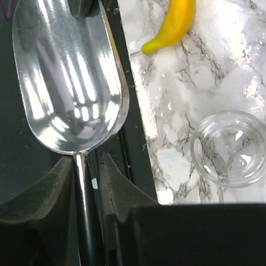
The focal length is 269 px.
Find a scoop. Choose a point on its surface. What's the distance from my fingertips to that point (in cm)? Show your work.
Where the fingertips would meet: at (87, 157), depth ≈ 14.9 cm
Scoop: at (69, 80), depth ≈ 15.3 cm
Forward = object depth − fingertip depth = 15.3 − 14.9 = 0.4 cm
Right of the fingertips ≈ -1.0 cm
Down from the fingertips ≈ -4.4 cm
Distance = √(forward² + right² + down²) = √(0.4² + (-1.0)² + (-4.4)²) = 4.5 cm
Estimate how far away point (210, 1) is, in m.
0.360
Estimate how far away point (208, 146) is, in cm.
34.3
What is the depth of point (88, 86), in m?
0.148
